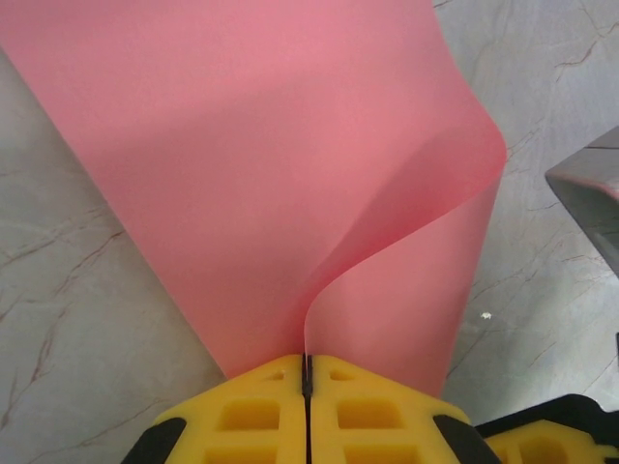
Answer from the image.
(1) Looking at this photo, what's the depth of the spot at (428, 20), in millimetres?
Solution: 104
(2) If I'm looking through this camera, how far away is the spot at (197, 167), in millimetres?
Solution: 77
(3) Who's farther from the camera here, the spot at (269, 175) or the spot at (39, 166)?
Solution: spot at (269, 175)
(4) dist the spot at (257, 392) to the spot at (184, 81), in millimetres?
Solution: 61
(5) Camera-to-spot at (184, 81) range, in millimetres?
Solution: 74
(6) Compute the depth of the spot at (411, 335) in camera coordinates. Use millimetres.
Solution: 111
(7) At what distance from the camera does the spot at (257, 392) appear, in millimetres?
Solution: 71
